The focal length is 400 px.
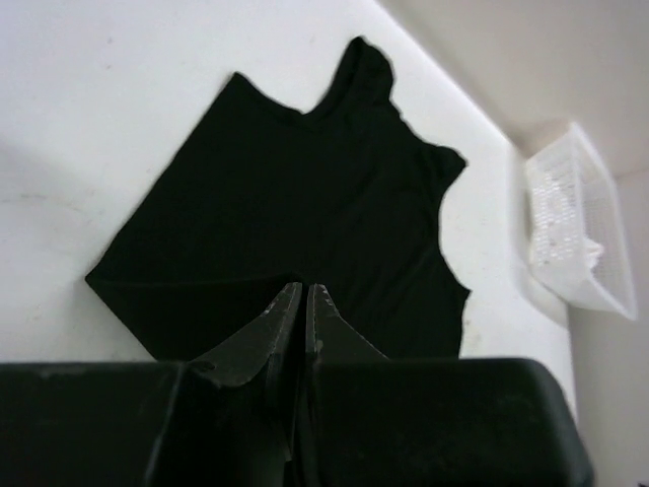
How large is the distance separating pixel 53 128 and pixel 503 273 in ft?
2.11

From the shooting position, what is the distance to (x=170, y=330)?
0.28 m

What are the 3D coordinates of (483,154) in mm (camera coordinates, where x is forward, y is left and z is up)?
(710, -300, 170)

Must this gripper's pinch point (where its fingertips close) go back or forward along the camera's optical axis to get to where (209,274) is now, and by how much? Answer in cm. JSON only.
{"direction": "forward", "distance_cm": 16.8}

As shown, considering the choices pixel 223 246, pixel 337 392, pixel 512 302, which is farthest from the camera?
pixel 512 302

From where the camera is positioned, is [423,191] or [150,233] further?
[423,191]

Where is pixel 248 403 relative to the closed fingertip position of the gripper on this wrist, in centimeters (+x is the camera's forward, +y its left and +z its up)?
(-10.2, 0.3, -0.2)

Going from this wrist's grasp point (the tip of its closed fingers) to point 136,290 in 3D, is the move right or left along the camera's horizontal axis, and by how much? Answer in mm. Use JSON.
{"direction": "left", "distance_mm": 121}

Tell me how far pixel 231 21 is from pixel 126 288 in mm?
291

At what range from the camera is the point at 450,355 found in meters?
0.51

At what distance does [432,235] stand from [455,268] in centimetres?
6.8

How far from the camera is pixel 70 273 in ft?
0.86

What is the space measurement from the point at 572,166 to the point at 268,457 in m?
0.85

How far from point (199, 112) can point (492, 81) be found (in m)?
0.58

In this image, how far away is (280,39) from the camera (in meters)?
0.44

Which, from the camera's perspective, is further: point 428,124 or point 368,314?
point 428,124

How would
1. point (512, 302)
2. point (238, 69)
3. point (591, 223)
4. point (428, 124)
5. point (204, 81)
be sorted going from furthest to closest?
point (591, 223)
point (512, 302)
point (428, 124)
point (238, 69)
point (204, 81)

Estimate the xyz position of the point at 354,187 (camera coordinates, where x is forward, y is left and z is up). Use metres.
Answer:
(0.457, -0.043, 0.072)

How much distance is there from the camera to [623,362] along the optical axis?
74.8 centimetres

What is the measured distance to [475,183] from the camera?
66.4 centimetres

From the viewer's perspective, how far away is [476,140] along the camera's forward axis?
0.70 m

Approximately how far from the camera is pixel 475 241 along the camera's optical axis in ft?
2.04

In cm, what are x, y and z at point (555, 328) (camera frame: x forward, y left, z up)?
(75.2, -45.7, -15.2)

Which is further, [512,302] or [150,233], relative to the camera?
[512,302]

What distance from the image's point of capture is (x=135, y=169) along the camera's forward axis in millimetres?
304

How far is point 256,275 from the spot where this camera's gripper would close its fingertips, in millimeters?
198

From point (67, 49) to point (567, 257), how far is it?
75.3 centimetres
